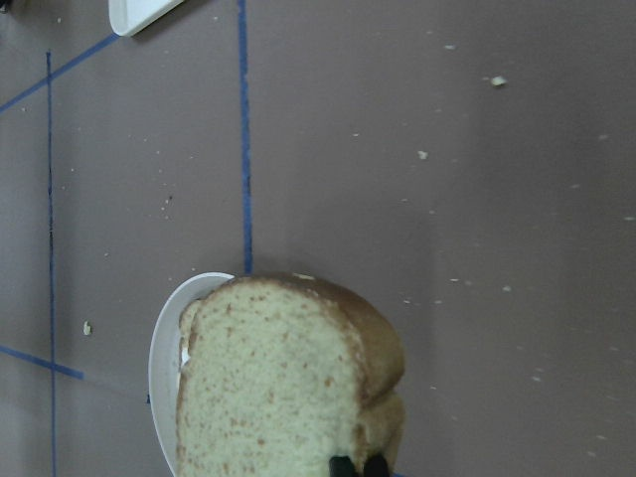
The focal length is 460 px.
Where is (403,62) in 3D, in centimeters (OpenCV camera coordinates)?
(5.4, -11.1, 29.1)

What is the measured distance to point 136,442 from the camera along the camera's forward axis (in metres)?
0.497

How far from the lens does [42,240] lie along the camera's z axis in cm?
66.2

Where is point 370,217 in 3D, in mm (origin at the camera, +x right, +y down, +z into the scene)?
(34, -13, 307)

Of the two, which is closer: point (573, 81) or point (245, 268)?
point (573, 81)

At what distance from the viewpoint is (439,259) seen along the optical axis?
0.275 meters

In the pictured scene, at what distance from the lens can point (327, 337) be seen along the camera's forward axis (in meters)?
0.132

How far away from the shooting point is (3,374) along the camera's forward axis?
76.3 centimetres

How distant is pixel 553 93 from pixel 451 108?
0.055 meters

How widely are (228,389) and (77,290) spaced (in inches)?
20.61

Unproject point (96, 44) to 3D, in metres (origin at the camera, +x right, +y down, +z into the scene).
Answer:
(-0.272, -0.236, 0.560)

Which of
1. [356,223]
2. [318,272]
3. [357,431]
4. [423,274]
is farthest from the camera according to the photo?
[318,272]

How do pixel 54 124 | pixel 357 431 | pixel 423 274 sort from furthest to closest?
pixel 54 124 → pixel 423 274 → pixel 357 431

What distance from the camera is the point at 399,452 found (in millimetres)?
291

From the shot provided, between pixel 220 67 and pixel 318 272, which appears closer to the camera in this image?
pixel 318 272

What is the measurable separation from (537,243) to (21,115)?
0.794 m

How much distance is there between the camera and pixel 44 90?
667mm

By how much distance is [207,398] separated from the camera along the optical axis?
15.4 cm

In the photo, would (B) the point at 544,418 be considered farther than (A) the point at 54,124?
No

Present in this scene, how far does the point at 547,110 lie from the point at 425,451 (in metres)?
0.208

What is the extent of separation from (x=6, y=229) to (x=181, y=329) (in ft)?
1.853

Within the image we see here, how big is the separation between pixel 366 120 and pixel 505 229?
0.383 feet

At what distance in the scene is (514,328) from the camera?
24.8cm
